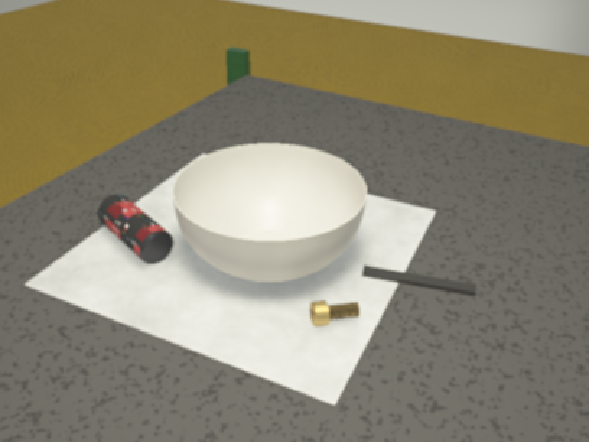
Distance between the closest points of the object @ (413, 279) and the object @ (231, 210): 4.3cm
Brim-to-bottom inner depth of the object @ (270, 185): 11.2cm
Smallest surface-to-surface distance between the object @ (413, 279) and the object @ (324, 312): 7.8cm
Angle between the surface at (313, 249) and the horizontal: 85 deg
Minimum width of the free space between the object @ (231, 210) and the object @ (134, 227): 2.6cm
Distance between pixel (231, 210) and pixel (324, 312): 26.0cm
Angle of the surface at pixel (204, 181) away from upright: 13 deg
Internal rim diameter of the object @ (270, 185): 25.5cm
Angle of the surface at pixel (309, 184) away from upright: 24 deg
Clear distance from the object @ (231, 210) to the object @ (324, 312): 3.7cm
